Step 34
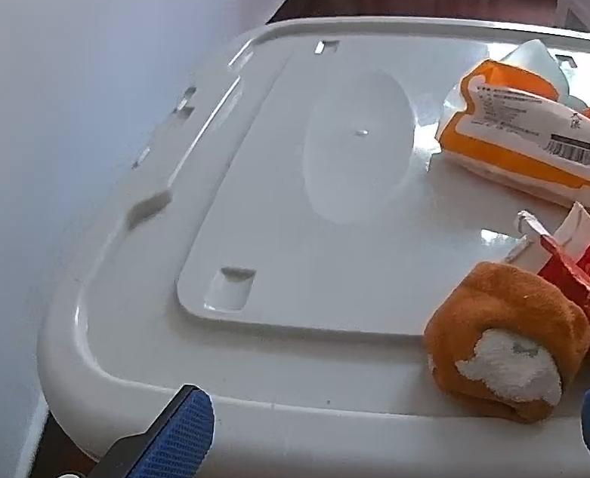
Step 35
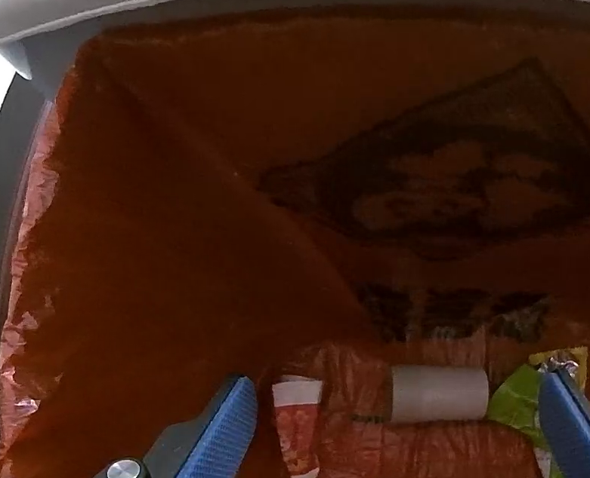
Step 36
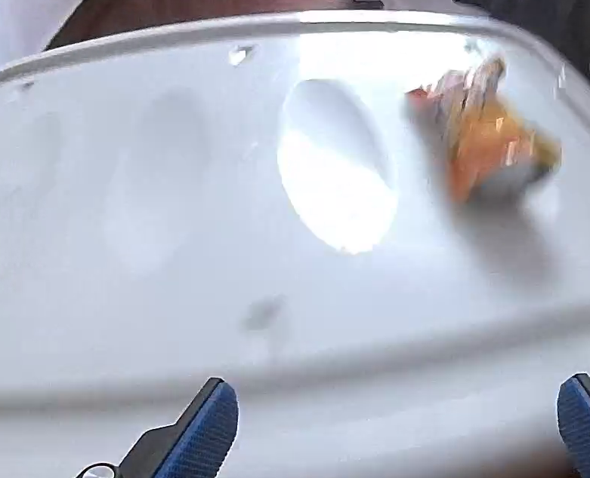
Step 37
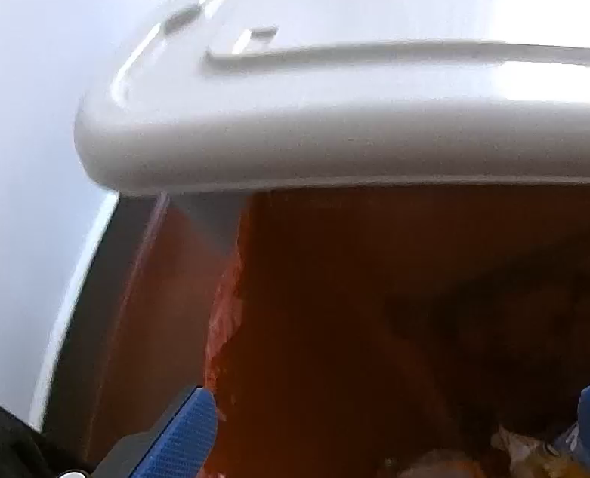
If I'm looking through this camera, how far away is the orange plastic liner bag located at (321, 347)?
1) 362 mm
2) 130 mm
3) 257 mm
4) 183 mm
3)

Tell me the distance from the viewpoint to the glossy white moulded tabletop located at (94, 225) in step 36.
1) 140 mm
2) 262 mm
2)

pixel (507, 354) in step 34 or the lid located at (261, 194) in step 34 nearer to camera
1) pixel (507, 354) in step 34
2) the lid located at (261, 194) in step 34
1)

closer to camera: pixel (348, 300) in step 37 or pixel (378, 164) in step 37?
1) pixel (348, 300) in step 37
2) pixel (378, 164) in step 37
2)

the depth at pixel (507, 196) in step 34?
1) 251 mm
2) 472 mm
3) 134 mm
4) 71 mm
1)

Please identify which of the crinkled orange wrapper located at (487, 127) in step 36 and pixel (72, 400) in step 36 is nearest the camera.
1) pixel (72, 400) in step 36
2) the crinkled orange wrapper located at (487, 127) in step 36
1)

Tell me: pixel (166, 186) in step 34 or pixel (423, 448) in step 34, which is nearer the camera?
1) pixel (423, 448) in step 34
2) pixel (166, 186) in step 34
1)

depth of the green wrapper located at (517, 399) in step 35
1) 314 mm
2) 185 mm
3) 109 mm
1)

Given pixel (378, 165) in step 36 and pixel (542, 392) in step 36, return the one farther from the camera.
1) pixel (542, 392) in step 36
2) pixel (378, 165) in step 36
2)

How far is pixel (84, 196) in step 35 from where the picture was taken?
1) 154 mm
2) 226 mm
1)

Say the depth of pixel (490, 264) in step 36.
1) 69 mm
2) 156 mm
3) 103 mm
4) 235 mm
4)

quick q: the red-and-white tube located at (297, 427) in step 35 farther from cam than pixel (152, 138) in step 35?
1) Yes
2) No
1)

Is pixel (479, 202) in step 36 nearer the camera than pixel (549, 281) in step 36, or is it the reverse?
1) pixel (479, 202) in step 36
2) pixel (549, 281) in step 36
2)

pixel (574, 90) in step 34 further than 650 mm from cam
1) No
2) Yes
1)

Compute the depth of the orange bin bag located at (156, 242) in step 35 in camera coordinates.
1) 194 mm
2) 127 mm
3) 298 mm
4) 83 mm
1)

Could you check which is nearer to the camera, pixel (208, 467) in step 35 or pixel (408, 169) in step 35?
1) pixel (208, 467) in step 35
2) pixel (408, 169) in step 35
1)

